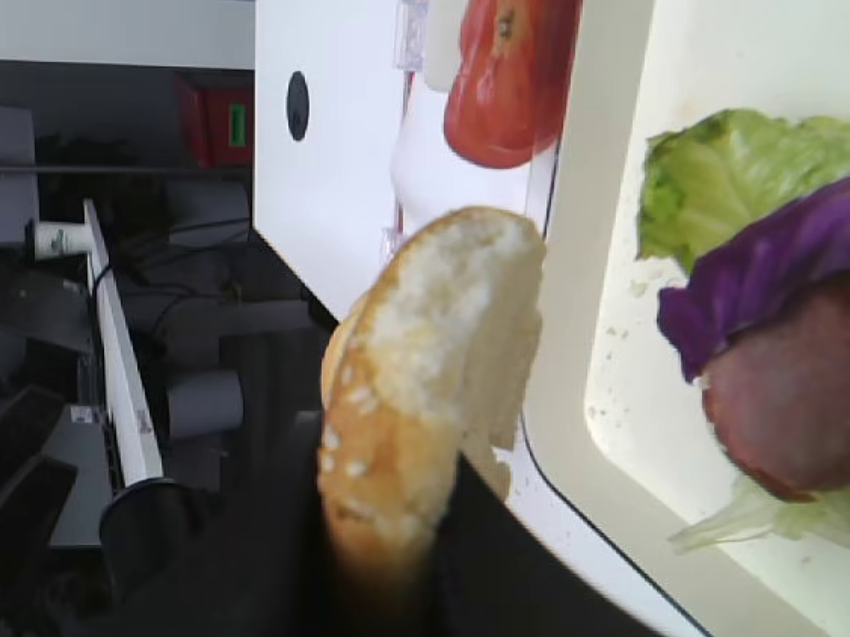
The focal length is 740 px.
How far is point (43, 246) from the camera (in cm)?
146.8
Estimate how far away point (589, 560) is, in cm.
28.4
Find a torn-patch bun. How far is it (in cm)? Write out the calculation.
Position in the image: (435, 349)
Edge pixels: (363, 595), (473, 209)
Apparent size = √((473 - 363)² + (595 - 209)²) = 401 px
Real size ≈ 4.9 cm
Distance from the camera = focal length × real size / apparent size = 740 × 4.9 / 401 = 9.0 cm
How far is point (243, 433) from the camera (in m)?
3.15
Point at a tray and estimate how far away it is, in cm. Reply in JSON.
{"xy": [717, 18], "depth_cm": 23.2}
